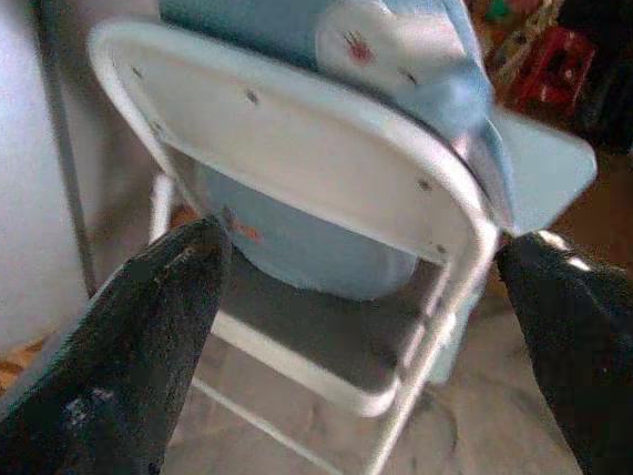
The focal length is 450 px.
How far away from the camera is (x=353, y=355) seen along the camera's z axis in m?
0.57

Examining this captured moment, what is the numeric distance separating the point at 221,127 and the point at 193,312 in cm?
32.7

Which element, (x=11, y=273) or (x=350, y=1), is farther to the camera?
(x=11, y=273)

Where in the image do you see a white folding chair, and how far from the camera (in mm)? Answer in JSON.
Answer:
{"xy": [304, 127], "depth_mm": 318}

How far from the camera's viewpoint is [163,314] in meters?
0.07

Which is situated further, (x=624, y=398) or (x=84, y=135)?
(x=84, y=135)

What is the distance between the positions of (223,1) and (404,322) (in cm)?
46.4

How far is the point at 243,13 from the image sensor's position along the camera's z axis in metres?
0.30

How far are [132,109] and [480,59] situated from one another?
0.37 metres

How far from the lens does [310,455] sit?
0.85 metres

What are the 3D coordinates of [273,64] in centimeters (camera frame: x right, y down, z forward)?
(-3.0, -11.7, 29.8)

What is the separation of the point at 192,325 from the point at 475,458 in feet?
3.33

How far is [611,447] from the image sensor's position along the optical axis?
0.07 metres

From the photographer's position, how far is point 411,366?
0.55m

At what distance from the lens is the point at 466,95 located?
25.9 centimetres

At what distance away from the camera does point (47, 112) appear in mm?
566

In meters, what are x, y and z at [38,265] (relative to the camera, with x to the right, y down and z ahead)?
(-0.413, 0.042, 0.664)
